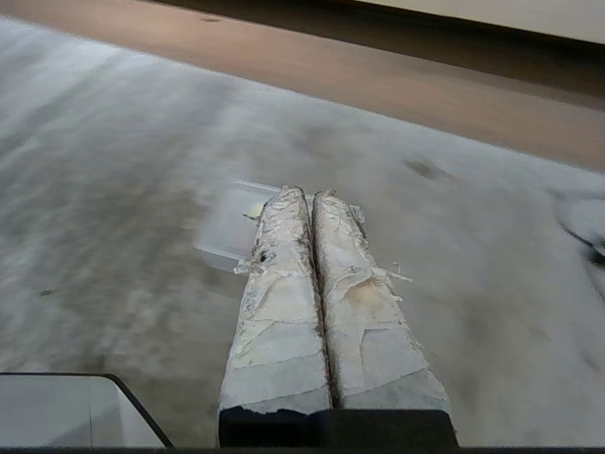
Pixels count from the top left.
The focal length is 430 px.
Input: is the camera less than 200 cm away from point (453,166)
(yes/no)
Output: Yes.
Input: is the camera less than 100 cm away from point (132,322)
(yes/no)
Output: Yes.
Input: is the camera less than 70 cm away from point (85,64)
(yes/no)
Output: No.
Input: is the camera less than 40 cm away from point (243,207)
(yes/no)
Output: No.
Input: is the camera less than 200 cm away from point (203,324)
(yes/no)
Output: Yes.
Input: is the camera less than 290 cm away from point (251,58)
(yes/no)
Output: Yes.
